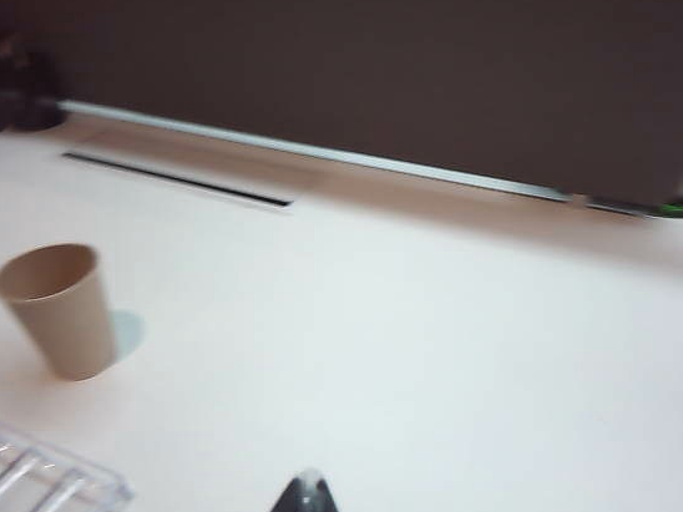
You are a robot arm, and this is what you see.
Q1. What distance separates pixel [426, 454] from the camera, in millimetres?
A1. About 398 millimetres.

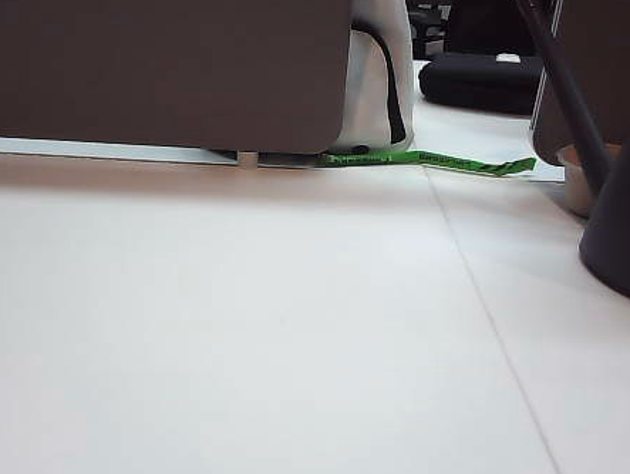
Q2. What distance separates pixel [262, 451] from the camera, in millimetres?
A2. About 325 millimetres.

